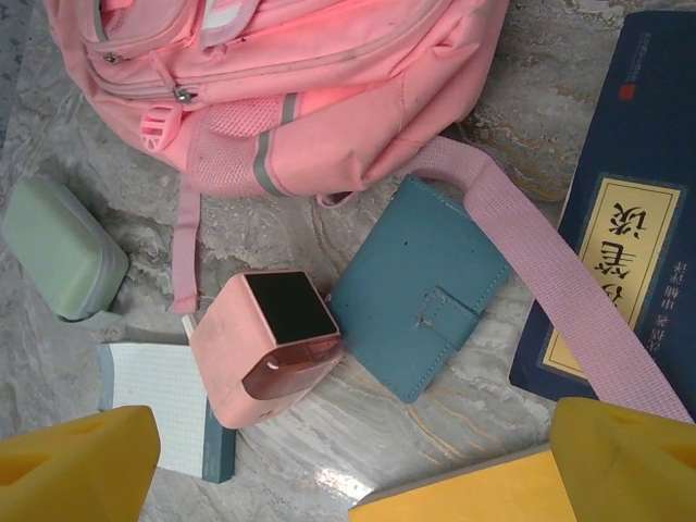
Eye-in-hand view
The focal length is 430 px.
> The arm nudges the teal wallet seen at <424, 288> directly toward the pink cube-shaped gadget seen at <266, 343>. In which image direction does the teal wallet seen at <424, 288> move, left or right?
left
> To set a cup at the far right of the pair in the image, next to which object should it go, the pink strap seen at <555, 272> or the teal wallet seen at <424, 288>?
the pink strap
> To push the pink strap seen at <555, 272> toward the pink cube-shaped gadget seen at <266, 343>, which side of the pink strap seen at <555, 272> does my hand go on, right or left, from the camera's view?
right
